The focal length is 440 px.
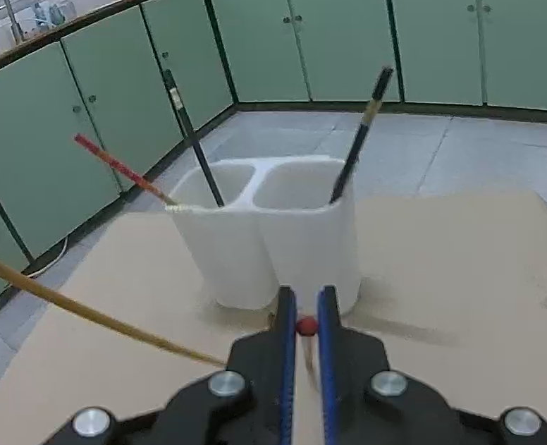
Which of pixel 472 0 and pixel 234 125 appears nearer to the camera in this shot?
pixel 472 0

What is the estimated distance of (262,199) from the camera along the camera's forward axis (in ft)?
1.131

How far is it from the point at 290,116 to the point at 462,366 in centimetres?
188.5

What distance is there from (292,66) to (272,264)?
5.824ft

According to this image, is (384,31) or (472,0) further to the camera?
(384,31)

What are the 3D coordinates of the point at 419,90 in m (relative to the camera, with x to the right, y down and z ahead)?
(0.608, -0.552, 1.686)

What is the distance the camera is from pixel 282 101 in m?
2.120

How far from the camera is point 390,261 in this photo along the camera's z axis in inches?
15.96

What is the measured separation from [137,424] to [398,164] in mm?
1495

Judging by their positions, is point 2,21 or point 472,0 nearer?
point 472,0

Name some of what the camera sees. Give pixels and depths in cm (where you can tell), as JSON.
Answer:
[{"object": "white holder", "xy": [282, 241], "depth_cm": 32.8}, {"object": "plain chopstick", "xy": [90, 311]}]

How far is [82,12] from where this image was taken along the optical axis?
6.287 ft

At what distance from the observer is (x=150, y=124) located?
179.6 centimetres

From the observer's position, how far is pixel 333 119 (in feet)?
6.274

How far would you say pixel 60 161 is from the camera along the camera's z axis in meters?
1.468

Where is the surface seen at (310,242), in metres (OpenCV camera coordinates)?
(0.027, 0.015, 0.319)

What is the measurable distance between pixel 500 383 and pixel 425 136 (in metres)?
1.466

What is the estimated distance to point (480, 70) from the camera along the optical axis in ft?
4.838
